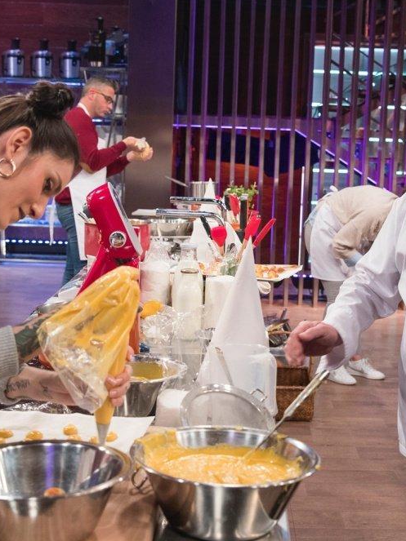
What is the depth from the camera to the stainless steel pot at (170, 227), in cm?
382.8
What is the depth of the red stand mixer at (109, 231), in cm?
208.6
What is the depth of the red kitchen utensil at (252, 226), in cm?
286.1
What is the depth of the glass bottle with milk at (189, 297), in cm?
246.5
